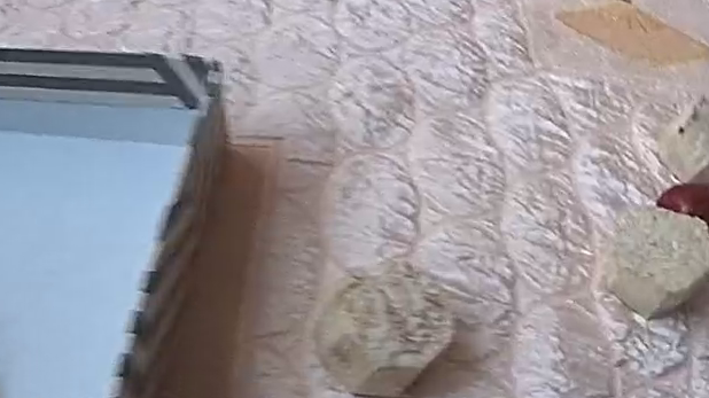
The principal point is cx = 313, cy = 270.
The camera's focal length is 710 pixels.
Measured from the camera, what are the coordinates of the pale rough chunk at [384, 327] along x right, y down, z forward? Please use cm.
1.8, 1.8, 16.8
